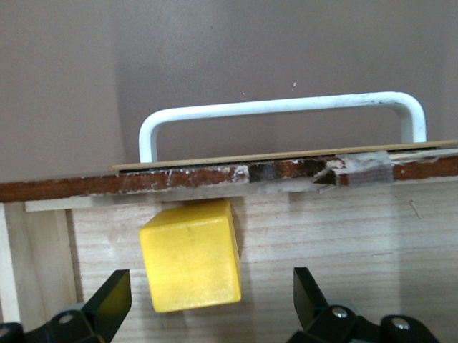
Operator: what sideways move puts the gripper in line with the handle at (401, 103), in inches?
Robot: For the handle at (401, 103): 4.3 inches to the right.
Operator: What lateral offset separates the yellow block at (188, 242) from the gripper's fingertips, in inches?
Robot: Should be 0.5 inches to the left.
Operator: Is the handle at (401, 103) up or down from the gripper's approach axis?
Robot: To aim directly at the handle at (401, 103), the end effector must shift, in its own frame, up.
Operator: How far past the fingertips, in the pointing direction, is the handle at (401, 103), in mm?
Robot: The handle at (401, 103): 5 millimeters.
